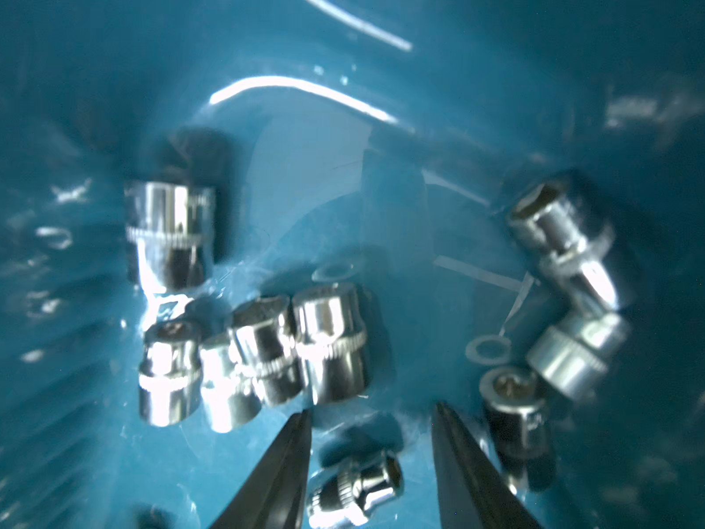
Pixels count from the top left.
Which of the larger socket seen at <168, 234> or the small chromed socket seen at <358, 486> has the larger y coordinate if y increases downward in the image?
the small chromed socket
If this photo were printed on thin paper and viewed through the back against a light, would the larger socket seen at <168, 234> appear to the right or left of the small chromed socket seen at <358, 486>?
right
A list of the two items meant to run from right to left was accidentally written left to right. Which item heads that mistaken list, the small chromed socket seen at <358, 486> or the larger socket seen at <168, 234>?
the larger socket
